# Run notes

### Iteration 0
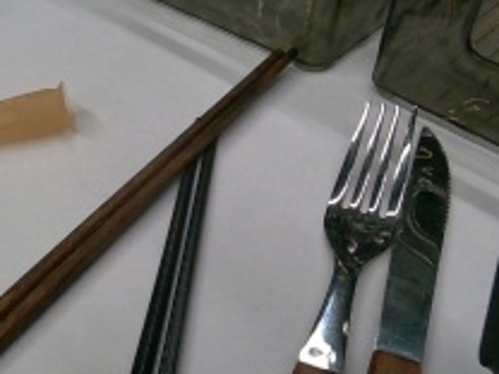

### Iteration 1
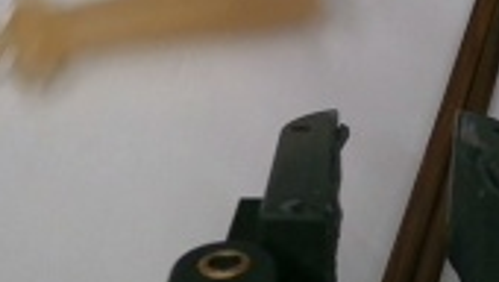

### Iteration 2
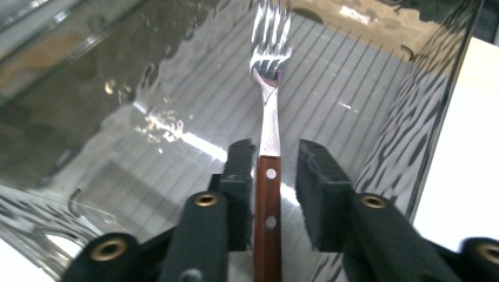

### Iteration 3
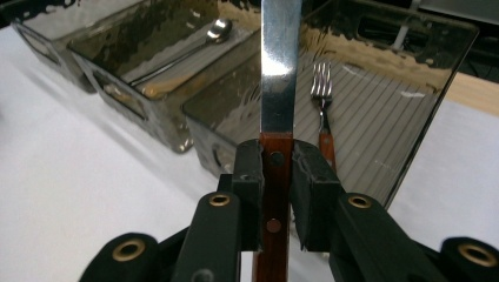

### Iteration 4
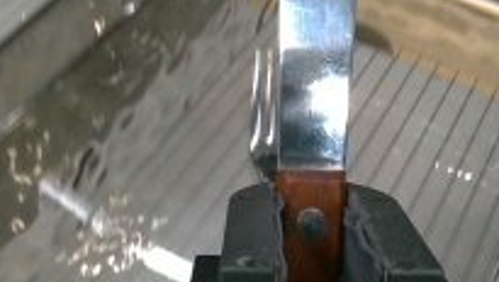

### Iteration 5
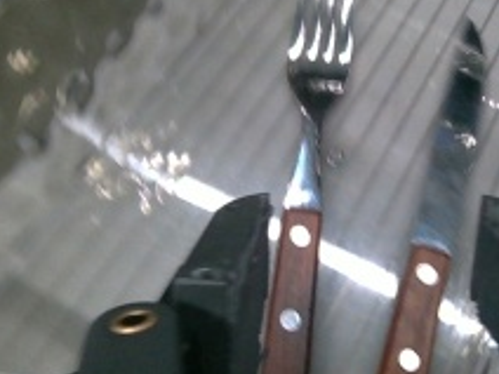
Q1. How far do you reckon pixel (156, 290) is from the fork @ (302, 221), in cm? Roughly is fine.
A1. 5

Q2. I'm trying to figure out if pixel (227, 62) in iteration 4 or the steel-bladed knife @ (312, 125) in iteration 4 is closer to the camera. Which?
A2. steel-bladed knife @ (312, 125) in iteration 4

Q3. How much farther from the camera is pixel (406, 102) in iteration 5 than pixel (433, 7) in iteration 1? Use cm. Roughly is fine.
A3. 3

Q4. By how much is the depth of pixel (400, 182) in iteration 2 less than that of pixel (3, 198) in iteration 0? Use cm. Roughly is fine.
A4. 8

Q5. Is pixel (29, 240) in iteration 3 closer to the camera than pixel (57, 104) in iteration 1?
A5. No

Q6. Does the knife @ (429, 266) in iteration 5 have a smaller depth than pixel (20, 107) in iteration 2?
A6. No

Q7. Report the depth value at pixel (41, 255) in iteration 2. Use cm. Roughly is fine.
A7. 15

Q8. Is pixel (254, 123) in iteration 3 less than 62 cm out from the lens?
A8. Yes

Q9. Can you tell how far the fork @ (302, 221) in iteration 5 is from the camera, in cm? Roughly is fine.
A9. 17

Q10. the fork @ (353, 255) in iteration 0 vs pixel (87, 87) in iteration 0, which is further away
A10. pixel (87, 87) in iteration 0

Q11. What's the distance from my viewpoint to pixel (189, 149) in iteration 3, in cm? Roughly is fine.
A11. 27

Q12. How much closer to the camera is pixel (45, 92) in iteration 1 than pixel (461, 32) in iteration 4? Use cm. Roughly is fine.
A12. 8

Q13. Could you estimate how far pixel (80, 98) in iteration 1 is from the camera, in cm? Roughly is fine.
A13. 17

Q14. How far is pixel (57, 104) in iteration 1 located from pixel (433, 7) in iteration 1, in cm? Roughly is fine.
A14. 10

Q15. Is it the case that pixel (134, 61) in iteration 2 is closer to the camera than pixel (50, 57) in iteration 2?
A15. No

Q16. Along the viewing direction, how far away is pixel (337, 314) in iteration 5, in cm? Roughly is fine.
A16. 16

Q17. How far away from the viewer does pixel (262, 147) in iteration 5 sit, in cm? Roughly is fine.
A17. 19

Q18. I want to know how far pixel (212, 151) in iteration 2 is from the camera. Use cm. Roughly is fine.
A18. 18

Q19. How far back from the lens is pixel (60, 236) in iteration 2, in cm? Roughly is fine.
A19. 15

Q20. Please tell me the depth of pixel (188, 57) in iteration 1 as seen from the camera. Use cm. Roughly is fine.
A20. 17

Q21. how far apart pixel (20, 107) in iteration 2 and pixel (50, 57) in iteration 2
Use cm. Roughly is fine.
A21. 3

